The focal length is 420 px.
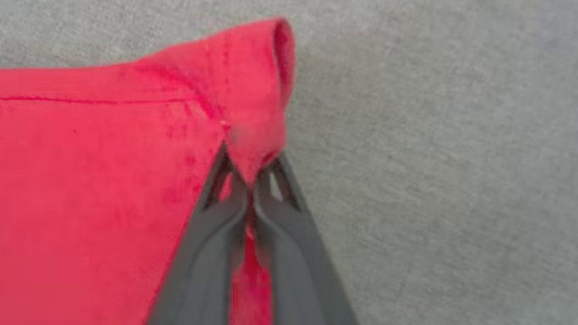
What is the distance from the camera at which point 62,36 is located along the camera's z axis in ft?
0.59

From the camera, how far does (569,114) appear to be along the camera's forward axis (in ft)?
0.64

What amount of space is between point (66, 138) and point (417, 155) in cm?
15.4

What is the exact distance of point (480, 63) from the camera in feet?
0.63

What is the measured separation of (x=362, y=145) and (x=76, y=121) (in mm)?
126

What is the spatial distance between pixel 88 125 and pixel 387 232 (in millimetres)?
138

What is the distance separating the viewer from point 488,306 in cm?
19.1

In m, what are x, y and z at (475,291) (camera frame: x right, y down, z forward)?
(0.079, 0.055, 0.190)

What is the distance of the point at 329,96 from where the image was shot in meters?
0.19

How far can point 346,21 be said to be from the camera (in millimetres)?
189

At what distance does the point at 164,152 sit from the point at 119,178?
22mm

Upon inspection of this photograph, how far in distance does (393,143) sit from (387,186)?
0.061 ft

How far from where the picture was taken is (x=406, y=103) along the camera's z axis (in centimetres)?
18.9

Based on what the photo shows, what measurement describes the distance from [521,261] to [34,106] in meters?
0.23

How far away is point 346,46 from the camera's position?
0.19 m

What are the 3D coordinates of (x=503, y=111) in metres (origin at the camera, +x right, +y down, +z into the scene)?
(0.094, -0.023, 0.192)

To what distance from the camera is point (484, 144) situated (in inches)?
7.52

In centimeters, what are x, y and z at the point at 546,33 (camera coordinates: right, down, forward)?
(11.7, -6.0, 19.6)
